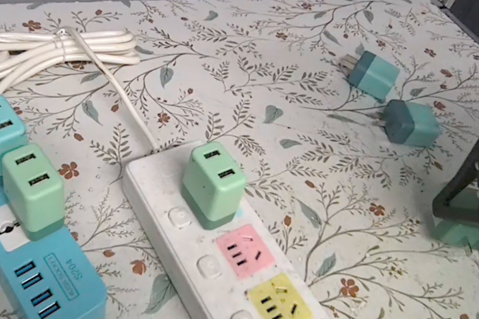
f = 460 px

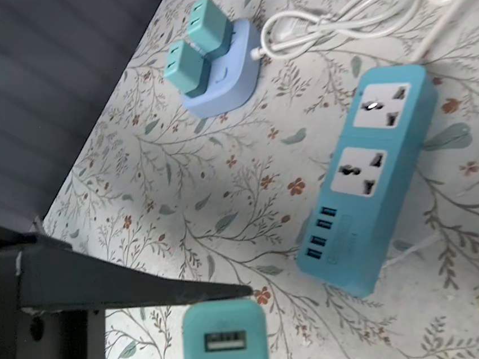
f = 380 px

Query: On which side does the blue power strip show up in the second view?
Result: Right.
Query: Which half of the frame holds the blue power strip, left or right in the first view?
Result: Left.
